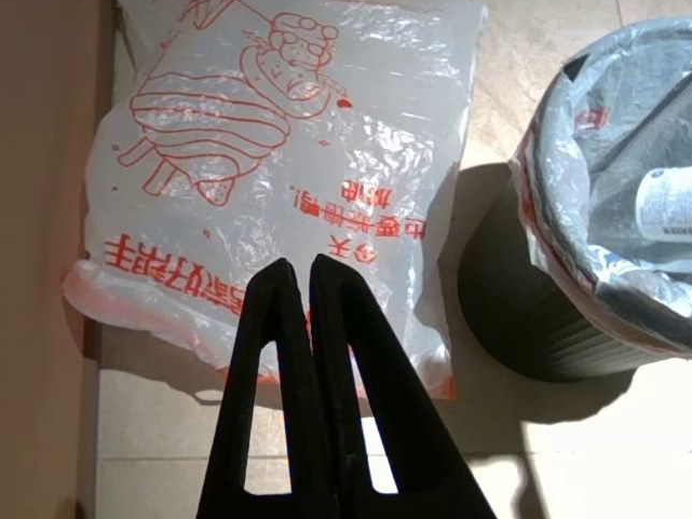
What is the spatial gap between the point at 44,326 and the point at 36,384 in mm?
48

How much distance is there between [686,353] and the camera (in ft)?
1.67

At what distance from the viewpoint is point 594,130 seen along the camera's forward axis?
622 millimetres

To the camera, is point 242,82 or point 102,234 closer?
point 102,234

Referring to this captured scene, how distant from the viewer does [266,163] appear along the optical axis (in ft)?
2.24

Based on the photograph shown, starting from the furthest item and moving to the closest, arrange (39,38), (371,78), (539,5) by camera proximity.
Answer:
(539,5)
(371,78)
(39,38)

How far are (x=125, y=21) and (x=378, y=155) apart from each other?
357mm

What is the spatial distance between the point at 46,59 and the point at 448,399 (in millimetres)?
506

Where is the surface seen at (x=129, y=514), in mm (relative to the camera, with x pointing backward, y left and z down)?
(-685, 220, 259)

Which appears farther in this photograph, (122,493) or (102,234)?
(122,493)

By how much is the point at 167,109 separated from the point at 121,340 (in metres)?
0.25

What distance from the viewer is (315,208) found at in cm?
70.1

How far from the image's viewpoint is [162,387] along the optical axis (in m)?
0.74

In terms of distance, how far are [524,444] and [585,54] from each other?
0.39m

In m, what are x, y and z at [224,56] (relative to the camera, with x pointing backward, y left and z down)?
(-0.711, 0.122, -0.200)

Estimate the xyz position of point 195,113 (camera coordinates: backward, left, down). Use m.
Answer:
(-0.675, 0.143, -0.138)

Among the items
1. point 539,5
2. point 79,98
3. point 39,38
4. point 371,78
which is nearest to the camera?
point 39,38

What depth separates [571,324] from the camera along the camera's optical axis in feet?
2.09

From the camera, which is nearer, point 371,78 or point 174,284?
point 174,284

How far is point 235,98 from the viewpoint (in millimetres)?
694

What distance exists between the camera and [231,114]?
687 millimetres

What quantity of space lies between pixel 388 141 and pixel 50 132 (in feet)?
1.14

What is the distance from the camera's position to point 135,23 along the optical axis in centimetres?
83.6
